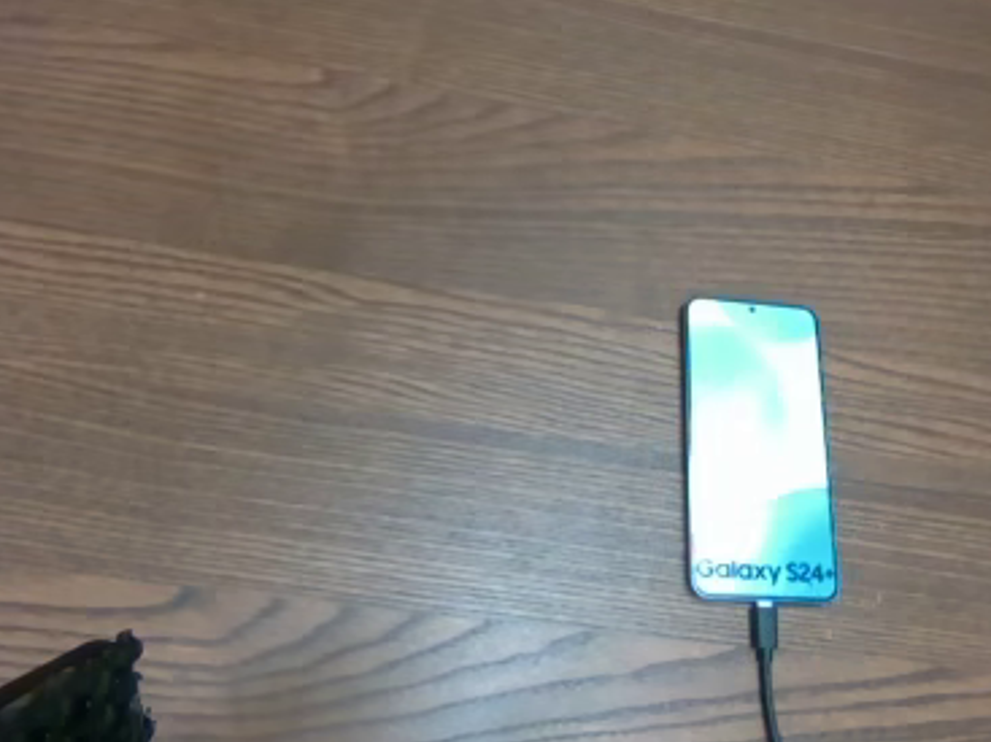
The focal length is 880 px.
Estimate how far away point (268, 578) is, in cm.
39.3
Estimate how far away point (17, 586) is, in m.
0.373
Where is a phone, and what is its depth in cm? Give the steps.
Pixel: (762, 532)
Opposite edges: (756, 304), (764, 601)
Size in the image = sqrt((764 - 756)**2 + (601 - 304)**2) = 297 px
Actual size ~ 15.7 cm
Distance from the camera = focal length * actual size / size in the image = 880 * 15.7 / 297 = 46.5 cm
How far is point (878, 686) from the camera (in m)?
0.428
